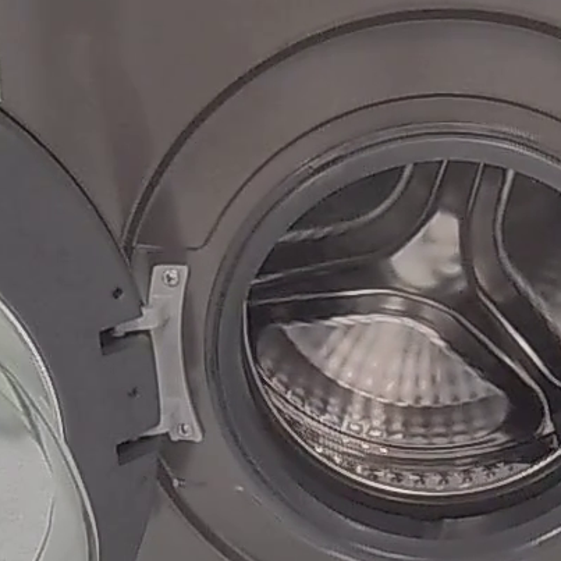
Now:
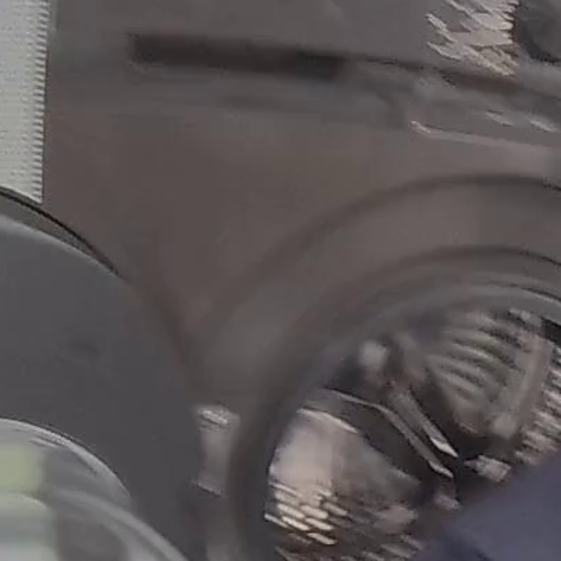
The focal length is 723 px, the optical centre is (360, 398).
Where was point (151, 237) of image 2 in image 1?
[90, 97]
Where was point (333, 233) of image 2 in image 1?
[261, 82]
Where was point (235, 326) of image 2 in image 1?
[176, 180]
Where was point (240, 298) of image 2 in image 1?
[177, 152]
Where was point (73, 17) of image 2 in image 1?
out of view
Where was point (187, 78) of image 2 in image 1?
out of view
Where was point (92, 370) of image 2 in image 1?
out of view
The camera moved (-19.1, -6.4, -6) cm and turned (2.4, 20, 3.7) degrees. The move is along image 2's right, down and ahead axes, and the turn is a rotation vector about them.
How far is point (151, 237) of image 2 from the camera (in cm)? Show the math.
In image 1: (90, 97)
Lens distortion: too large to triangulate
Estimated depth ≈ 39.6 cm
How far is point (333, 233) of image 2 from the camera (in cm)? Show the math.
In image 1: (261, 82)
Lens distortion: too large to triangulate
Estimated depth ≈ 42.9 cm
